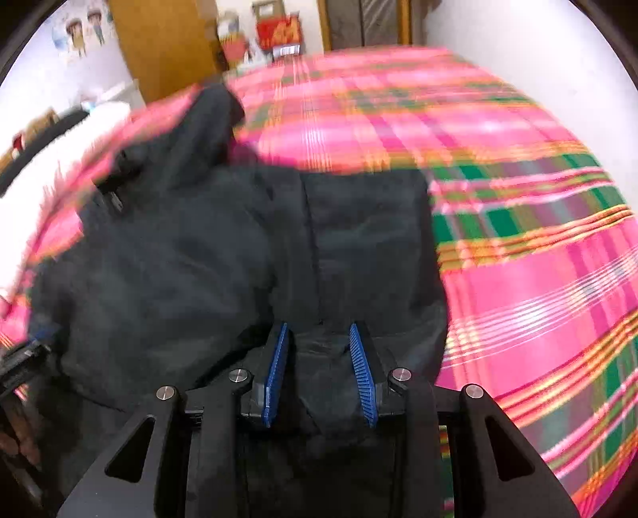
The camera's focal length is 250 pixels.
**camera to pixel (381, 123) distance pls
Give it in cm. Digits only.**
30.2

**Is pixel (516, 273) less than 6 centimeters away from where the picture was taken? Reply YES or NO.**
NO.

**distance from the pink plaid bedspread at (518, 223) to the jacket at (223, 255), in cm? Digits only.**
26.5

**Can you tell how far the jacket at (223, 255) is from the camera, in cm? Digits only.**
15.4

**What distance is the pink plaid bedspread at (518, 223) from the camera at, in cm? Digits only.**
18.0

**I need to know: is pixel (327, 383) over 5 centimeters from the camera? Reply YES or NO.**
YES.

